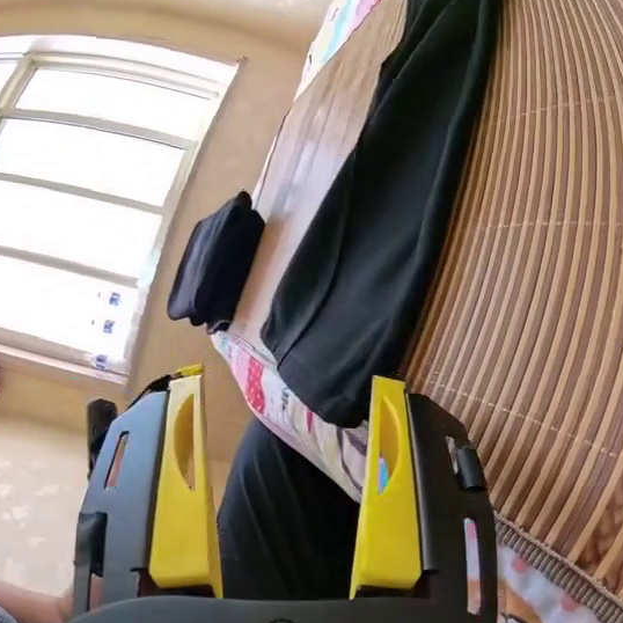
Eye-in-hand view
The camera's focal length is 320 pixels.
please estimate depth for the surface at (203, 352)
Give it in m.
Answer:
1.581
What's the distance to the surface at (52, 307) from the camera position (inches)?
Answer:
57.1
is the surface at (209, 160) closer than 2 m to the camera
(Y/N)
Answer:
Y.
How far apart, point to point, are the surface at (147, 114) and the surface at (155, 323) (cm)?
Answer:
127.4
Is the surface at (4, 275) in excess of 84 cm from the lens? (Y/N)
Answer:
Y.
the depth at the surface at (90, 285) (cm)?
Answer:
152.3
